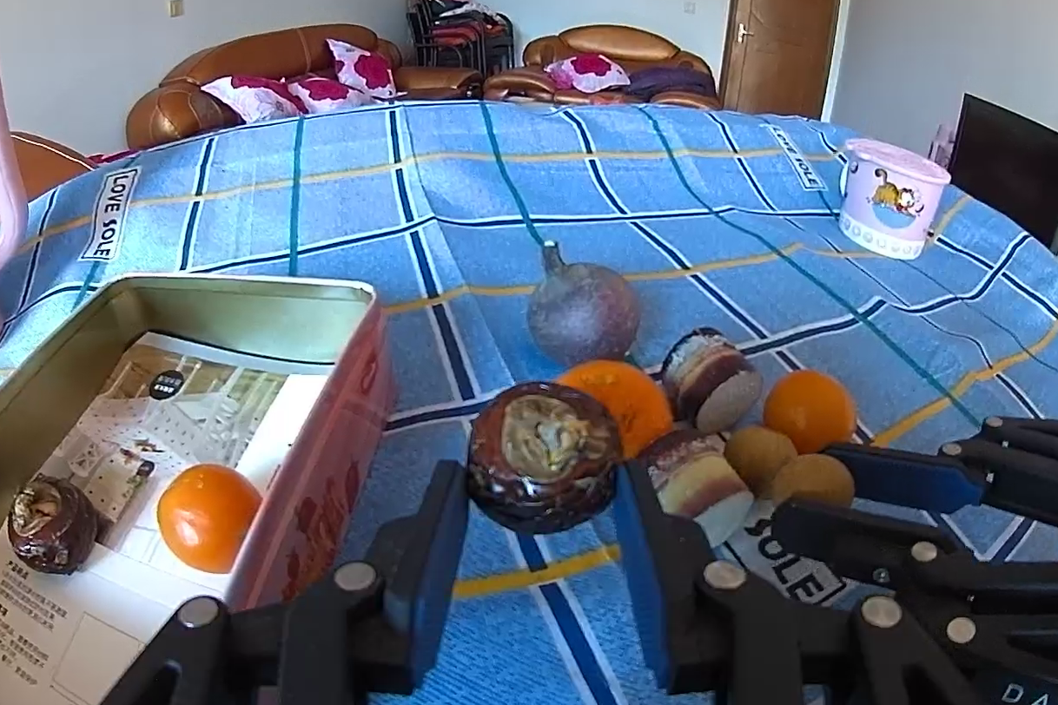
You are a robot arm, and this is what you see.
Turning the picture a quarter turn clockwise, is the dark brown fruit @ <543, 451> then above or below the small orange fruit @ <205, 513>?
Answer:
below
To start with the leftmost of the two items in the image, which should the arm pick up, the small orange fruit @ <205, 513> or the dark brown fruit @ <543, 451>?
Answer:
the small orange fruit
If the camera turned away from the pink tin @ <890, 187> by mistake, from which edge of the view would the pink tin @ <890, 187> leave, right or left?
Answer:
right
